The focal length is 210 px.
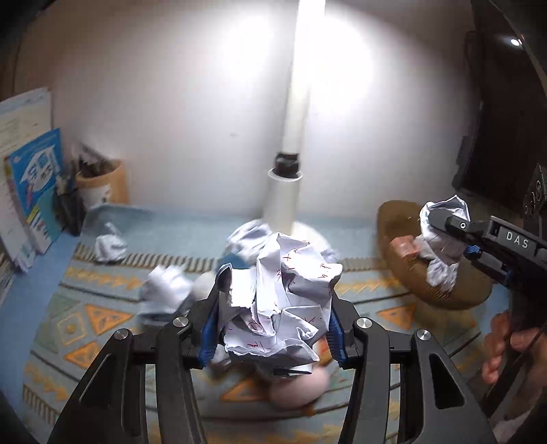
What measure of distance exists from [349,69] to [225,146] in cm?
22.5

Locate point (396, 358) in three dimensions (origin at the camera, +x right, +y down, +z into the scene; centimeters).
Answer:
(5.0, 5.2, 6.1)

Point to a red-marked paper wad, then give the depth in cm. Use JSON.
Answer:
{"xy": [284, 307], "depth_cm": 8.8}

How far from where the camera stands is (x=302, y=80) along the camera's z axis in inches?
8.07

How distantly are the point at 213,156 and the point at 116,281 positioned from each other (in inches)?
9.01

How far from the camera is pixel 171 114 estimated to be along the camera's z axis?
254mm

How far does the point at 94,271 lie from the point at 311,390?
0.30 meters

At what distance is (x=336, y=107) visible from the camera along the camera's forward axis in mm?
267

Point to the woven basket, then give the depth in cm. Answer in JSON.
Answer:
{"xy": [403, 219], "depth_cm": 34.1}

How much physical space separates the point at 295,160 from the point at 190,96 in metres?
0.18

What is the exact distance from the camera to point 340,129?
0.946 ft

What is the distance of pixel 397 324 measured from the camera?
0.20m

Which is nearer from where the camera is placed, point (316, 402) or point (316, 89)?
point (316, 402)

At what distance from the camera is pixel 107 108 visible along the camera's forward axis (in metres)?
0.22

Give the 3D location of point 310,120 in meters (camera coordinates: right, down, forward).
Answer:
(0.059, -0.160, 0.277)

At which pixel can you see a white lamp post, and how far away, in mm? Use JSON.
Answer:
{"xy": [291, 171], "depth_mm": 252}

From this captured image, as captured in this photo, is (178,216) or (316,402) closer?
(316,402)

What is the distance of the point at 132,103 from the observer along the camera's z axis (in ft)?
0.75

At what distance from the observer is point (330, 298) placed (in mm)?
92

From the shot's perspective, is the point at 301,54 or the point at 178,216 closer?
the point at 301,54
